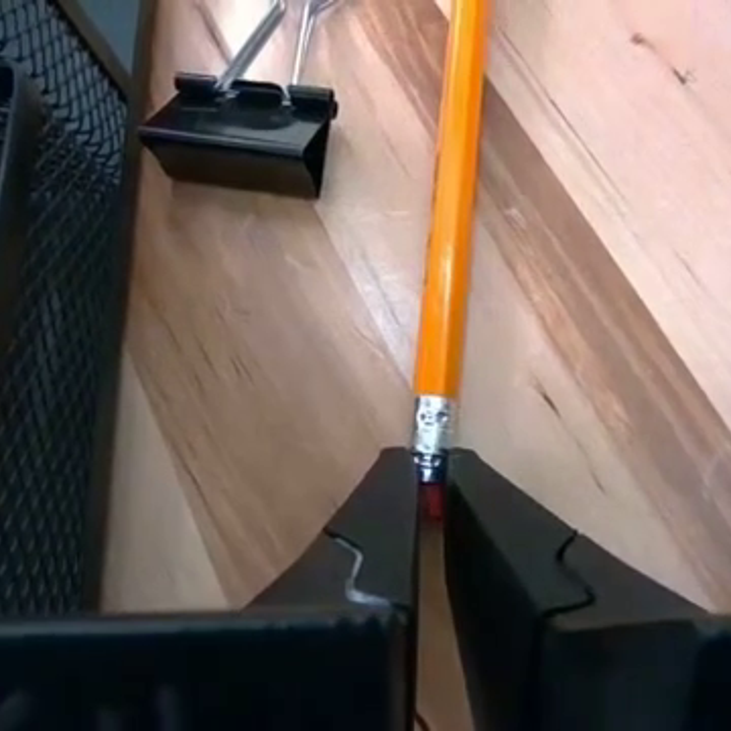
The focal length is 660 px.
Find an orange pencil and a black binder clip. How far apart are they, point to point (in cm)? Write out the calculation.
Orange pencil: pixel (437, 368), depth ≈ 10.3 cm
Black binder clip: pixel (234, 135), depth ≈ 11.4 cm
Difference across the image ≈ 5.3 cm
Depth difference = 11.4 - 10.3 = 1.1 cm
Straight-line distance = √(difference across the image² + depth difference²) = √(5.3² + 1.1²) = 5.4 cm
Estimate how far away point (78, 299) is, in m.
0.111
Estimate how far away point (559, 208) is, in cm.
11.6
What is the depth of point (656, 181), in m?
0.116
